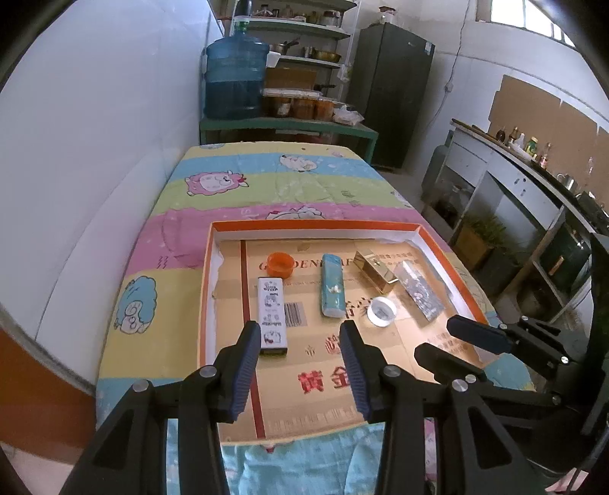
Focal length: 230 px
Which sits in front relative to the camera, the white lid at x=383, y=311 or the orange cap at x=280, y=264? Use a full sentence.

Of the white lid at x=383, y=311 and the orange cap at x=280, y=264, the camera is closer to the white lid.

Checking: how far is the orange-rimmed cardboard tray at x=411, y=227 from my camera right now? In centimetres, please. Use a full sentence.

The orange-rimmed cardboard tray at x=411, y=227 is at a depth of 32.2 cm.

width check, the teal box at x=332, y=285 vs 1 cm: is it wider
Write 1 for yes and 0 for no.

1

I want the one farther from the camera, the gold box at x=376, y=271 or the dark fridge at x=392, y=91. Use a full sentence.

In terms of distance to the camera, between the gold box at x=376, y=271 and the dark fridge at x=392, y=91 the larger belongs to the dark fridge.

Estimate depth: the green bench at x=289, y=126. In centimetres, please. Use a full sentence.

The z-distance from the camera to the green bench at x=289, y=126 is 85.9 cm.

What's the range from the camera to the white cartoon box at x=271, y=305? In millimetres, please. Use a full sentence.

In camera coordinates, the white cartoon box at x=271, y=305 has a depth of 210 mm.

